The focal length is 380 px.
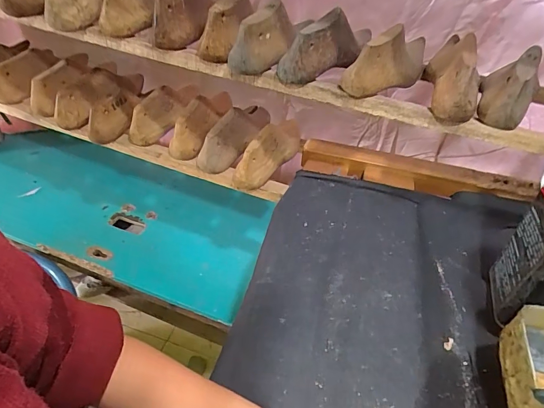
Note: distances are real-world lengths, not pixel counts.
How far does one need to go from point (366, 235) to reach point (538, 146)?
0.244 meters

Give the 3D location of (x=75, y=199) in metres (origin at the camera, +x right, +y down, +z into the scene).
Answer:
(-0.503, -0.010, 0.969)

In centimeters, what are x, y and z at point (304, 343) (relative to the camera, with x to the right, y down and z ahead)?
(3.7, 16.0, 43.3)

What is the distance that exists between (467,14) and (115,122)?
2.754 ft

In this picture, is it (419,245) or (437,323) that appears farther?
(419,245)

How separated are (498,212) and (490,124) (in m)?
0.213

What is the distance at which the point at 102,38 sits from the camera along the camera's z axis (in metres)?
0.617

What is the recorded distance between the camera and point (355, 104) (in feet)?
1.705

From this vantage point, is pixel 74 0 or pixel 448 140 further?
pixel 448 140

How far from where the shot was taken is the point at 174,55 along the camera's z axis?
567 mm

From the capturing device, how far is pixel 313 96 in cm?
54.1

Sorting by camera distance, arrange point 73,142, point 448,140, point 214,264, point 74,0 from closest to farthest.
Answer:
point 74,0 < point 214,264 < point 448,140 < point 73,142

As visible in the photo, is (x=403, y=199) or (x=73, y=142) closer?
(x=403, y=199)

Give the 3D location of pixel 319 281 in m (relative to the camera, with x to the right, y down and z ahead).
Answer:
(0.063, 0.103, 0.499)

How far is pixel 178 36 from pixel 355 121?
0.603 m

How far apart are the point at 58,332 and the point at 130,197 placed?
2.469ft

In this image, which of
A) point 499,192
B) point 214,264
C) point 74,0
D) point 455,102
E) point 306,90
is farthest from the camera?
point 214,264

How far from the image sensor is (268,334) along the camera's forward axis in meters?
0.434

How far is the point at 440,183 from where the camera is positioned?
2.188 feet

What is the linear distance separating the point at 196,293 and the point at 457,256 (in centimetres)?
50.0

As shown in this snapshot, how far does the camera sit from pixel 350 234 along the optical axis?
566 millimetres

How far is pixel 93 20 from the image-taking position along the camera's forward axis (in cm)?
62.5

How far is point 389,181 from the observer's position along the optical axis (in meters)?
0.657
